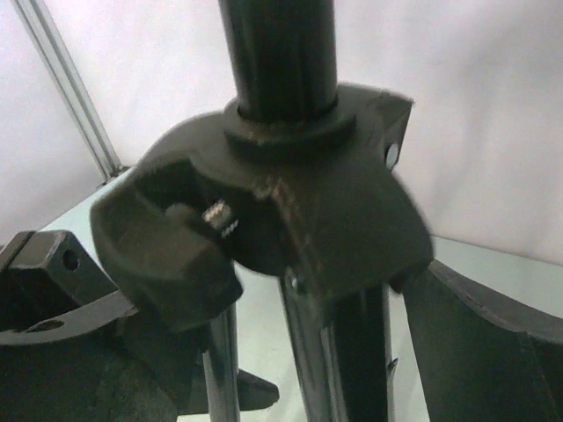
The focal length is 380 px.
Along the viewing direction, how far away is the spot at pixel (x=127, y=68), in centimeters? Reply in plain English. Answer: From the lens, the spot at pixel (x=127, y=68) is about 59.6 centimeters away.
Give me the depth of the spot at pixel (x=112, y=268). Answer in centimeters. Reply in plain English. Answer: The depth of the spot at pixel (x=112, y=268) is 7.2 centimeters.
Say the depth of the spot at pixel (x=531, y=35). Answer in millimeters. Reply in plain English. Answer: From the viewpoint of this photo, the spot at pixel (x=531, y=35) is 310 millimeters away.
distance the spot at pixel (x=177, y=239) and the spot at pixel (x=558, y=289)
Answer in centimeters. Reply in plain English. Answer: The direct distance between the spot at pixel (x=177, y=239) and the spot at pixel (x=558, y=289) works out to 46.0 centimeters.
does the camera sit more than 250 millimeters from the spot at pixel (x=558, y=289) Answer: Yes.
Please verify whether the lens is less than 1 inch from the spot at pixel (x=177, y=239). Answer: No.
